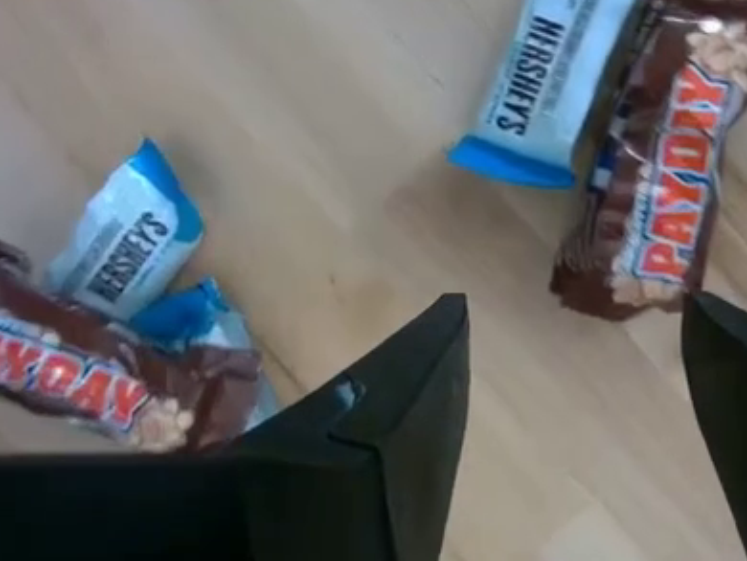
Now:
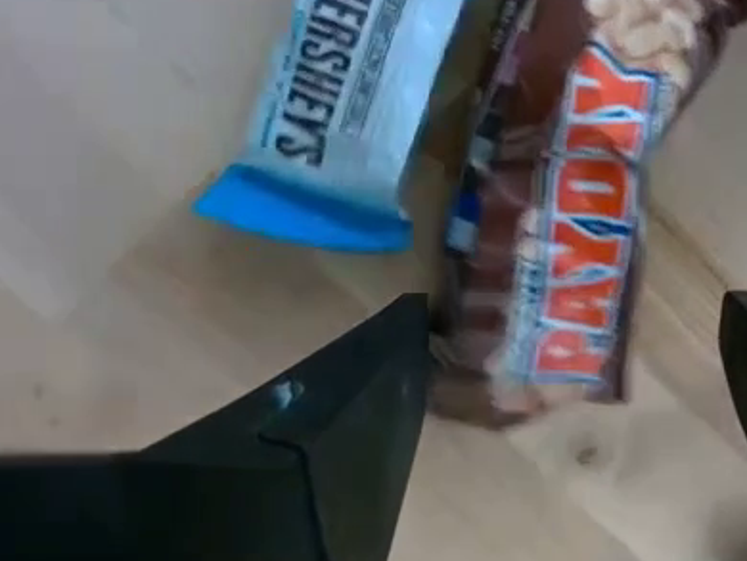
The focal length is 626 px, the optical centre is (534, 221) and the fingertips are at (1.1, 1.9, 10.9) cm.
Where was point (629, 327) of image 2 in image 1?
[709, 243]
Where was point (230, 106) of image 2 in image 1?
[466, 99]
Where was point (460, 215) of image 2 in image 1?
[600, 166]
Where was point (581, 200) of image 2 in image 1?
[678, 159]
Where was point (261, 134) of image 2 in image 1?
[487, 116]
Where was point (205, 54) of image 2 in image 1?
[448, 67]
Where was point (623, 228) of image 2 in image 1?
[704, 179]
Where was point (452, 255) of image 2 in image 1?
[594, 191]
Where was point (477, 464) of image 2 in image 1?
[602, 349]
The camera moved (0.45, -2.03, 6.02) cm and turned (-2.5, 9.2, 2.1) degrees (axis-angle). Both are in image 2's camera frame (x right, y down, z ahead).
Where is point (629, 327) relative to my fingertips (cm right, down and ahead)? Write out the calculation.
Match in image 1: (709, 243)
Lens distortion: small
Without the rotation = (709, 243) rotated by (2.5, -9.2, -2.1) degrees = (605, 211)
Shift in y = 211 - 327 = -116 px
Pixels from centre = 211 - 221 = -10 px
Depth = (focal length × move down - pixels from centre × move ahead) / shift = (626 × (-2.03) - (-10) × 6.02) / (-116) = (-1270.78 - (-60.2)) / (-116) = -1210.58 / (-116) = 10.4 cm
Right of the camera = (x - centre x) × depth / focal length = (629 - 534) × 10.4 / 626 = 1.6 cm
Down from the camera = (y - centre y) × depth / focal length = (327 - 221) × 10.4 / 626 = 1.8 cm
From the fingertips = (right, down, depth) - fingertips = (1.6, 1.8, 10.4) - (1.1, 1.9, 10.9) = (0.5, -0.1, -0.5) cm
Between the fingers? yes
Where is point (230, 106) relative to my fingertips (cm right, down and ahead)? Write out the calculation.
Match in image 1: (466, 99)
Lens distortion: small
Without the rotation = (466, 99) rotated by (2.5, -9.2, -2.1) degrees = (355, 71)
Shift in x = 355 - 230 = 125 px
Pixels from centre = 355 - 534 = -179 px
Depth = (focal length × move right - pixels from centre × move ahead) / shift = (626 × 0.45 - (-179) × 6.02) / 125 = (281.7 - (-1077.58)) / 125 = 1359.28 / 125 = 10.9 cm
Right of the camera = (x - centre x) × depth / focal length = (230 - 534) × 10.9 / 626 = -5.3 cm
Down from the camera = (y - centre y) × depth / focal length = (106 - 221) × 10.9 / 626 = -2.0 cm
From the fingertips = (right, down, depth) - fingertips = (-5.3, -2.0, 10.9) - (1.1, 1.9, 10.9) = (-6.4, -3.9, 0.0) cm
Between the fingers? no
